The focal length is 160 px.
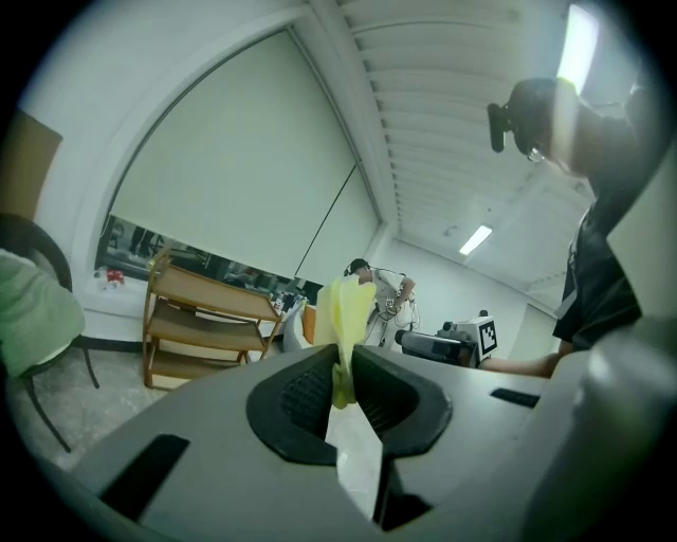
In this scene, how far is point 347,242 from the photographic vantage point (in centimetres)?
264.5

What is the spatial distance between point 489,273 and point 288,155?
4946mm

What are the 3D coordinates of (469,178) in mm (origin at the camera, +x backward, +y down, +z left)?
(-1594, -1193, -1669)

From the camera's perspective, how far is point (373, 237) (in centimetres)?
354.2

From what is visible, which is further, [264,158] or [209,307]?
[264,158]

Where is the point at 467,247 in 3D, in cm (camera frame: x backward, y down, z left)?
(-247.9, -40.6, -229.7)

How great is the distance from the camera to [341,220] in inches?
88.27

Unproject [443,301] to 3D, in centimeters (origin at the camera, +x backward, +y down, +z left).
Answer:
(-353.3, 79.1, -253.0)

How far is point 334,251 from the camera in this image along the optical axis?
94.94 inches

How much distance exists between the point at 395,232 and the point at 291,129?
140.27 inches

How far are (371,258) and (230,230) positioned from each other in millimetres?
2841

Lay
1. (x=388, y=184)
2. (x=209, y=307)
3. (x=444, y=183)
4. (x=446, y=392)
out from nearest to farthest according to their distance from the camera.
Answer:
(x=446, y=392), (x=209, y=307), (x=444, y=183), (x=388, y=184)

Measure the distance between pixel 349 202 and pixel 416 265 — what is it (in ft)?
8.692

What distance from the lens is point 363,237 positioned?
3.114 meters

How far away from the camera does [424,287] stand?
12.298ft

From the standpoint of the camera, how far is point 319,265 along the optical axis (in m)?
2.232

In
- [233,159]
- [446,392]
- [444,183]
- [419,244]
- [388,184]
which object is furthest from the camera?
[419,244]

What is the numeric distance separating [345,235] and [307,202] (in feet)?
3.366

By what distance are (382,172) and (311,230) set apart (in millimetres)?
1460

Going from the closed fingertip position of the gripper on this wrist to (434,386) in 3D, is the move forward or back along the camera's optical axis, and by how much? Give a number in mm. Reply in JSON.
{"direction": "back", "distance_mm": 58}

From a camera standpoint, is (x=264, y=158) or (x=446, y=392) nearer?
(x=446, y=392)

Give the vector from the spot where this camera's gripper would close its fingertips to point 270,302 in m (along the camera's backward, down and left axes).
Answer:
(-0.865, 0.160, 0.470)

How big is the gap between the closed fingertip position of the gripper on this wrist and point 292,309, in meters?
1.781

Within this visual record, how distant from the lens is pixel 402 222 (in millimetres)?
3714

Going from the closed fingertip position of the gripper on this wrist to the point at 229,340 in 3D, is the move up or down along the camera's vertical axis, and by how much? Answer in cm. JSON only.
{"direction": "down", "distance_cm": 34.5}

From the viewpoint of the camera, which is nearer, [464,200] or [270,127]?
[270,127]

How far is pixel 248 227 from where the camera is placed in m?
1.145
